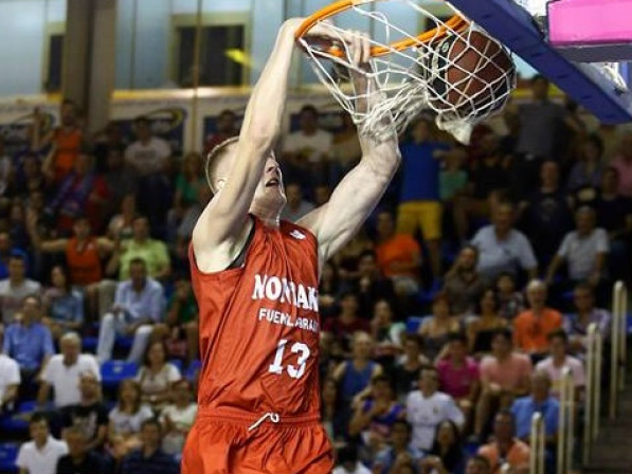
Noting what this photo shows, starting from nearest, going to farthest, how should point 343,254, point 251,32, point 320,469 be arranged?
point 320,469, point 343,254, point 251,32

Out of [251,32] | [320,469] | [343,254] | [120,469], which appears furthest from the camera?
[251,32]

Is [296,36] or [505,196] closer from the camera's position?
[296,36]

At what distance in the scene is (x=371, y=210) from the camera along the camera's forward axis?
6.10m

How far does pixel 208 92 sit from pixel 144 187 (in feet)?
9.02

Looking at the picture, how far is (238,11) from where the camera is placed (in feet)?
66.3

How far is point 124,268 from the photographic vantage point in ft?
52.8

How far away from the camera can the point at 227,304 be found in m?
5.73

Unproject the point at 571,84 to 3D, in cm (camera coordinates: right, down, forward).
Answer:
(88, -53, 616)

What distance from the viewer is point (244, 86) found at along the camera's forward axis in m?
20.0

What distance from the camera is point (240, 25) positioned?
2016cm

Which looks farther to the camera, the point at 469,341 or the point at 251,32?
the point at 251,32

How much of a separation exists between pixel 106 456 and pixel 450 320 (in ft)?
9.36

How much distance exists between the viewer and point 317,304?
5872 millimetres

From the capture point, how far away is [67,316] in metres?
16.0

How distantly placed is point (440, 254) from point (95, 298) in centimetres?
316

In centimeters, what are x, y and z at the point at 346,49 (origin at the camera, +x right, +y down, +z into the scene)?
(10, -62, 597)

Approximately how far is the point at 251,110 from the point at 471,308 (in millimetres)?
8770

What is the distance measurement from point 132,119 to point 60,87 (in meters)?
0.98

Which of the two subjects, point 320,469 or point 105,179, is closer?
point 320,469

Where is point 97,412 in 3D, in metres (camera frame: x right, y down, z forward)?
(-1.67, 1.34, 13.79)

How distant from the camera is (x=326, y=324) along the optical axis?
1442 centimetres

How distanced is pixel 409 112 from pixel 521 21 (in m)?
0.66
